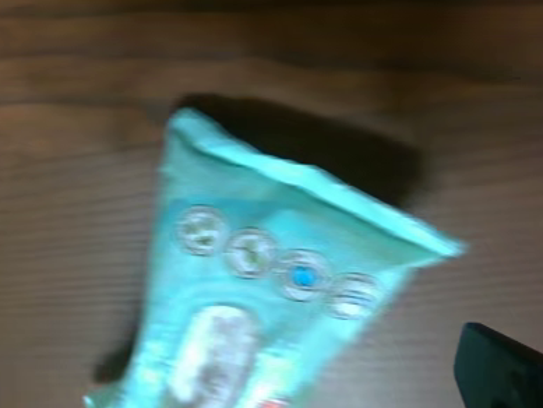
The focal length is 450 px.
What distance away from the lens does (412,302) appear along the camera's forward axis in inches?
6.27

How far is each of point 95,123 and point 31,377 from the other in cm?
11.2

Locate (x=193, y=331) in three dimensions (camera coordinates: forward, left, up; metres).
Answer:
(0.126, 0.022, -0.036)

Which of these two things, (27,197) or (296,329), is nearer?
(296,329)

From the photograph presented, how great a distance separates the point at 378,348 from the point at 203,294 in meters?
0.075

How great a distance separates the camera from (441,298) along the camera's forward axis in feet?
0.520

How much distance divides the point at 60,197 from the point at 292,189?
81 mm

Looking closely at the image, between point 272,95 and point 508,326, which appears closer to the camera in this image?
point 272,95

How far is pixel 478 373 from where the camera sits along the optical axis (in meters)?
0.086

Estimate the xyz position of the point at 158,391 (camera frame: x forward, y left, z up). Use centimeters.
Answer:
(13.2, 3.4, -5.7)

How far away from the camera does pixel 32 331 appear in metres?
0.166

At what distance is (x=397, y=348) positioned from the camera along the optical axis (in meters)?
0.165

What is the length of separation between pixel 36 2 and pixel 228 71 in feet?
0.202

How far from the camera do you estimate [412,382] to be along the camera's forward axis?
0.555 feet

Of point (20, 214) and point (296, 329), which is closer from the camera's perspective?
point (296, 329)

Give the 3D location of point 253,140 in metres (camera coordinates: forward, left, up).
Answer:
(0.142, 0.006, 0.020)

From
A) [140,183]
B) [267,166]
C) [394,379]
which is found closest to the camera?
[267,166]

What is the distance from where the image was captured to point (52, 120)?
0.139 m

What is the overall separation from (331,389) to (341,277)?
6.9 cm

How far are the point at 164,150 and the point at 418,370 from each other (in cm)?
11.8

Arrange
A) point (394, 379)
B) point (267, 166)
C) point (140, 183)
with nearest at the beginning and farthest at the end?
point (267, 166) → point (140, 183) → point (394, 379)

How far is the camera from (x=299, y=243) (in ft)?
0.400

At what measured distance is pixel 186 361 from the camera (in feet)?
0.422
